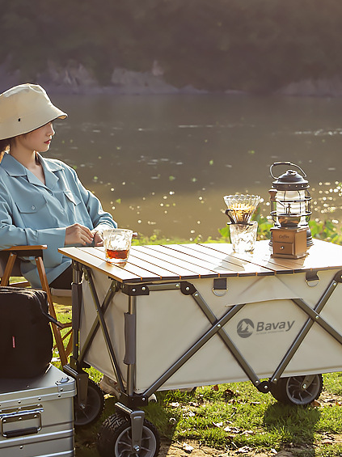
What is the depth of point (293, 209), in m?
3.199
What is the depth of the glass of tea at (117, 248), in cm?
314.3
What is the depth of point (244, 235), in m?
3.343
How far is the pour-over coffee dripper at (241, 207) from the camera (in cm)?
327.5
